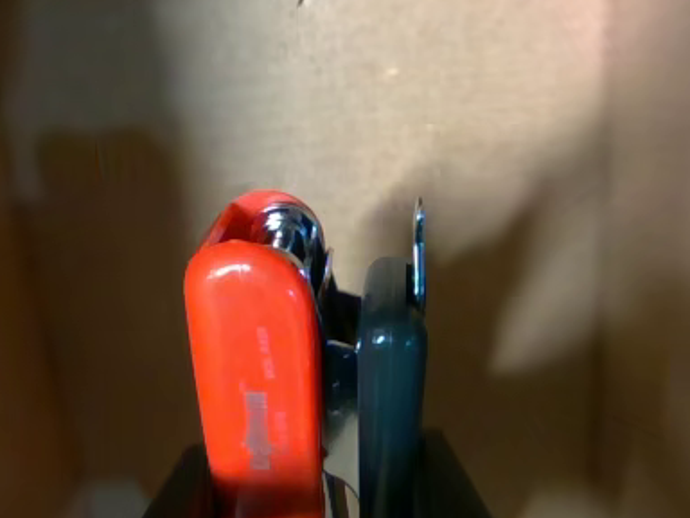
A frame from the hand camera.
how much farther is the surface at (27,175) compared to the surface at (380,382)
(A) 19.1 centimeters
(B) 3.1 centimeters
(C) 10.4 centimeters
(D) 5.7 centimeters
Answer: (D) 5.7 centimeters
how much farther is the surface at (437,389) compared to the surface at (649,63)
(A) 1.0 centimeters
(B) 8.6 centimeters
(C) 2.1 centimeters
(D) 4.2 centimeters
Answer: (C) 2.1 centimeters
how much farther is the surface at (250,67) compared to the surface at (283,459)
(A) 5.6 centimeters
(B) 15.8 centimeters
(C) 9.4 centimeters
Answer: (A) 5.6 centimeters
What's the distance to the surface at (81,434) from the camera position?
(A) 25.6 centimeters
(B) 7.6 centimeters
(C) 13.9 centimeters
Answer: (C) 13.9 centimeters
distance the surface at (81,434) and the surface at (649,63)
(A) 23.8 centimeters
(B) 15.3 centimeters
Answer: (B) 15.3 centimeters
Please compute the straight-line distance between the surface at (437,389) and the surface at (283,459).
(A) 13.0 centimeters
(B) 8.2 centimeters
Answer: (B) 8.2 centimeters
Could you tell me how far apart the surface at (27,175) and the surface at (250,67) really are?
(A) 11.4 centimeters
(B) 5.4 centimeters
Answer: (B) 5.4 centimeters
